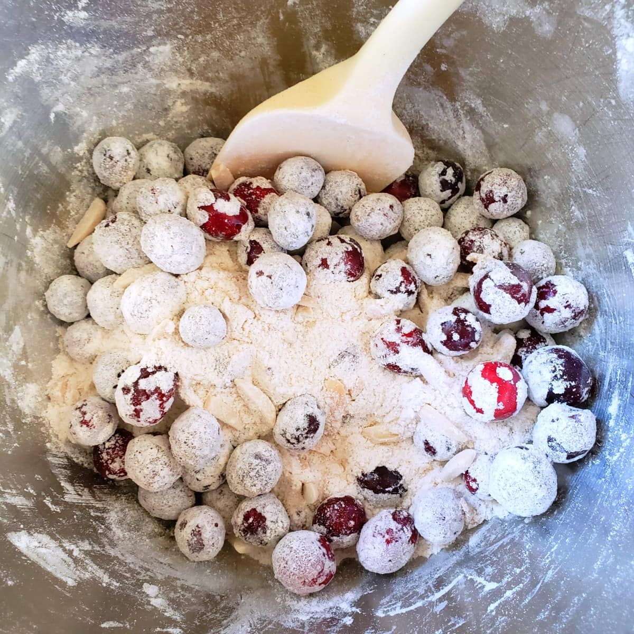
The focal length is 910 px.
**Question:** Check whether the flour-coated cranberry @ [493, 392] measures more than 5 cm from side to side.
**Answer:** No.

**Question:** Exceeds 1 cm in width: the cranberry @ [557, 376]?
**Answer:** Yes.

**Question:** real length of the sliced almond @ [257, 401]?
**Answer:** Approximately 1.7 cm.

